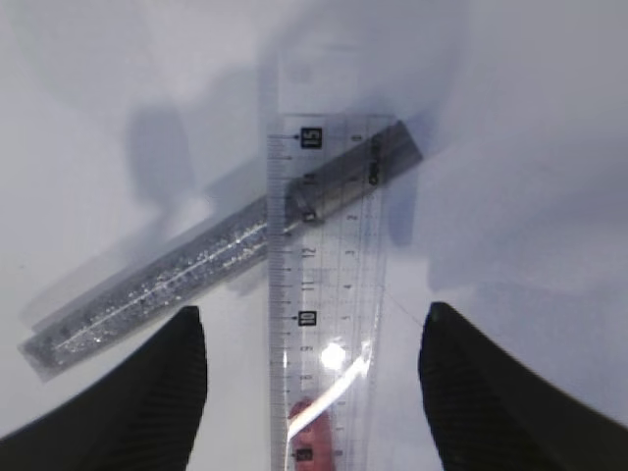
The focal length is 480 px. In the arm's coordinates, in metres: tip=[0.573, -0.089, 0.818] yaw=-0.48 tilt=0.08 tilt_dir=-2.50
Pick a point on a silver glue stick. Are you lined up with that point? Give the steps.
Silver glue stick: at (178, 280)
Going straight down, the gripper lands at: (312, 267)
Gap right in the picture: about -0.039 m
Gap up in the picture: about -0.001 m
Picture right, in the arm's axes = (cos(yaw), sin(yaw)) = (cos(-0.48), sin(-0.48)) = (0.887, -0.462)
Picture up, in the arm's axes = (-sin(yaw), cos(yaw)) = (0.462, 0.887)
Move = gap right * picture right + gap up * picture up = -0.039 * (0.887, -0.462) + (-0.001) * (0.462, 0.887) = (-0.035, 0.017) m
Target = tip + move = (0.573, -0.089) + (-0.035, 0.017) = (0.538, -0.072) m
Length of the move = sqrt((-0.035)^2 + 0.017^2) = 0.039 m
Lined up (within 0.02 m)? 0.039 >= 0.02, so no
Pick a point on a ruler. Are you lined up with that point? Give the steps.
Ruler: at (324, 325)
Going straight down, the gripper lands at: (312, 267)
Gap right in the picture: about 0.004 m
Gap up in the picture: about -0.021 m
Picture right, in the arm's axes = (cos(yaw), sin(yaw)) = (cos(-0.48), sin(-0.48)) = (0.887, -0.462)
Picture up, in the arm's axes = (-sin(yaw), cos(yaw)) = (0.462, 0.887)
Move = gap right * picture right + gap up * picture up = 0.004 * (0.887, -0.462) + (-0.021) * (0.462, 0.887) = (-0.006, -0.020) m
Target = tip + move = (0.573, -0.089) + (-0.006, -0.020) = (0.567, -0.109) m
Length of the move = sqrt((-0.006)^2 + (-0.020)^2) = 0.021 m
Lined up (within 0.02 m)? 0.021 >= 0.02, so no
